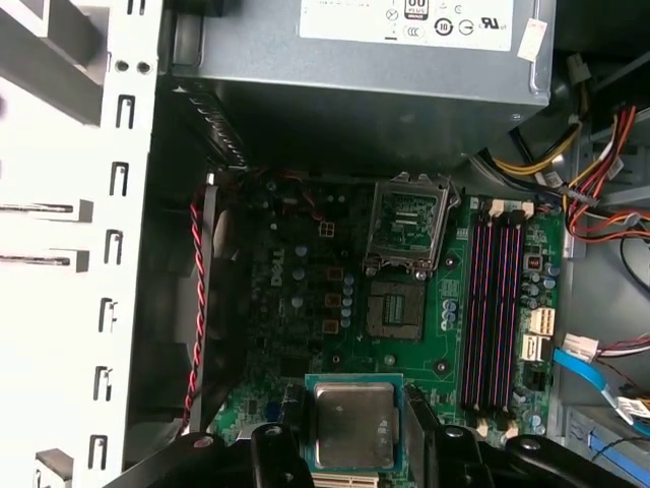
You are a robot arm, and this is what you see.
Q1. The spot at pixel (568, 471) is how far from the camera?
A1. About 9.1 cm

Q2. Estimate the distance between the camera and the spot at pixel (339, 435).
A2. About 14.6 cm

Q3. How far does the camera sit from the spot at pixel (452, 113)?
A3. About 16.1 cm

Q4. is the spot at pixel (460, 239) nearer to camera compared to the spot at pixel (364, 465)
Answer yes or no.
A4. No

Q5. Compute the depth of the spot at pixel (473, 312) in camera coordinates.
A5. About 28.1 cm

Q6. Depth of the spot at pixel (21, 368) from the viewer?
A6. About 30.2 cm

